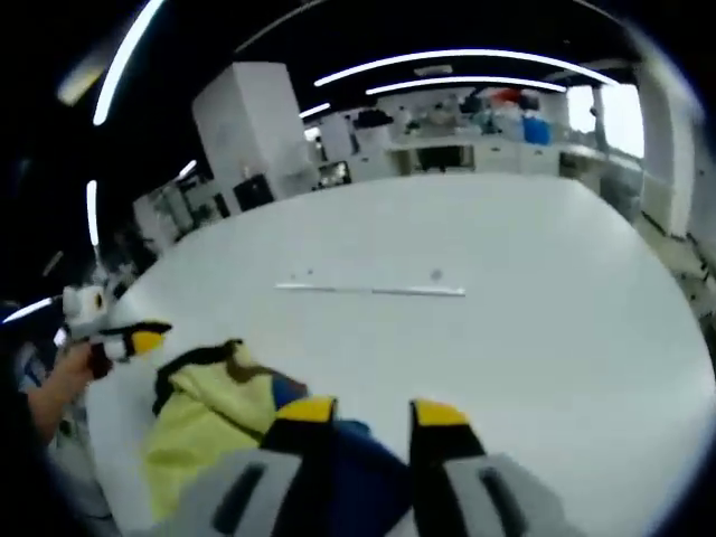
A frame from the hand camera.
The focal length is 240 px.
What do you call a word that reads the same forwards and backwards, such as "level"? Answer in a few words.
A palindrome

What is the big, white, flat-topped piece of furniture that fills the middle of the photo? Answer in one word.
Table

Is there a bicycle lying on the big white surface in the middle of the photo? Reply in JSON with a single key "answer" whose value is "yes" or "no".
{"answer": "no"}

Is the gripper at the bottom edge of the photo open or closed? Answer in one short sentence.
The gripper is open.

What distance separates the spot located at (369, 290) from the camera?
About 31.4 cm.

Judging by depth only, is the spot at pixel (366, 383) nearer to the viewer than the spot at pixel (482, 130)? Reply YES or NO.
YES.

